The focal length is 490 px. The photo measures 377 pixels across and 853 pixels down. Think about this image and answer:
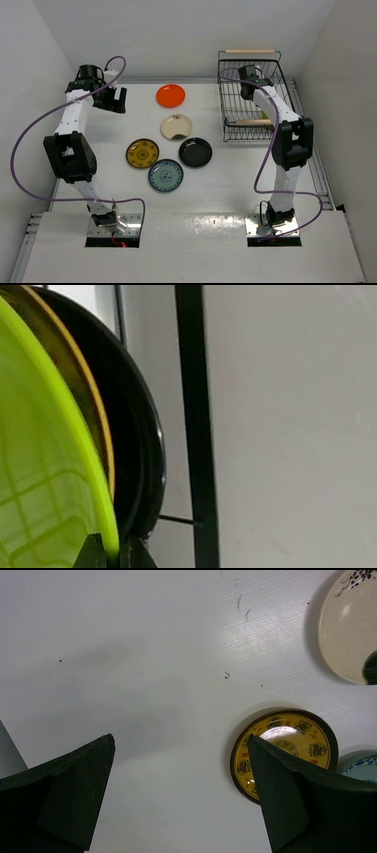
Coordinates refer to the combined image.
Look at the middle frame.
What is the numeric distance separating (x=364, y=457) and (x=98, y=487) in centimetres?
28.6

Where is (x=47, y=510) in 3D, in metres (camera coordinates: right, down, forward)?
(-0.049, 0.029, 0.165)

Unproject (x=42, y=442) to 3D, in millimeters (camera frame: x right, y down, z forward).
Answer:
(-48, 5, 156)

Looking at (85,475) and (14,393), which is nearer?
(85,475)

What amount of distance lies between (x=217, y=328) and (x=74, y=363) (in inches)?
10.04

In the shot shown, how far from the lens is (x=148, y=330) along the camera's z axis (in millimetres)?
442

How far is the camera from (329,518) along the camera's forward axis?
397 millimetres

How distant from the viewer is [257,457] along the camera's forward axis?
1.381ft

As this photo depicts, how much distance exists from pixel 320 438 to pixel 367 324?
0.087m

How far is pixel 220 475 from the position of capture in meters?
0.447

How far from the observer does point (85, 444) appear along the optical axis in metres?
0.124

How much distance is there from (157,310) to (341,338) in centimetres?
15.7

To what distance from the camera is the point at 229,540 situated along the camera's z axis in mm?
459

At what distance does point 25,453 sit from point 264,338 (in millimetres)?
264

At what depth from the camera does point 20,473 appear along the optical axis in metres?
0.169

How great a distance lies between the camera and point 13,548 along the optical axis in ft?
0.598

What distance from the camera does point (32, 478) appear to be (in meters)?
0.166

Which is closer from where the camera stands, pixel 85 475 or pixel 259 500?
pixel 85 475

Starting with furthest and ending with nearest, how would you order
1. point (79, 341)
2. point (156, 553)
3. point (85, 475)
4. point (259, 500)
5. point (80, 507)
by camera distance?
point (156, 553) > point (259, 500) > point (79, 341) > point (80, 507) > point (85, 475)

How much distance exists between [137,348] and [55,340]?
10.99 inches

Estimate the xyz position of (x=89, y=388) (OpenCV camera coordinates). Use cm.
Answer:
(-3.5, -1.3, 17.2)

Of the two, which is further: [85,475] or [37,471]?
[37,471]

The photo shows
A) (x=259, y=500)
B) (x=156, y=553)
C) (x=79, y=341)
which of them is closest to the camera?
(x=79, y=341)
